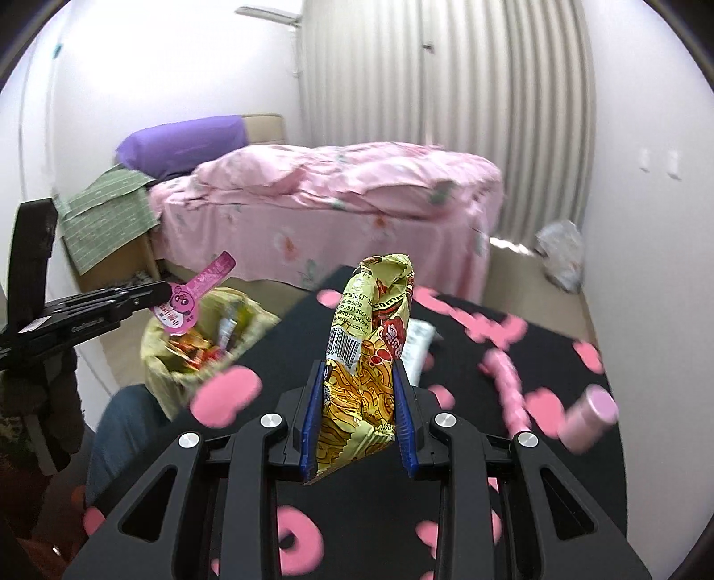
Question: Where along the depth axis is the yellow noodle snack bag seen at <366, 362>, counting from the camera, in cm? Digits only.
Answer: 12.2

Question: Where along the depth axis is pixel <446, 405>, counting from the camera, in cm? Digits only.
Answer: 28.3

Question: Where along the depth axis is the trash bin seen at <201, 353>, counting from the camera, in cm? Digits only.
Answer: 40.2

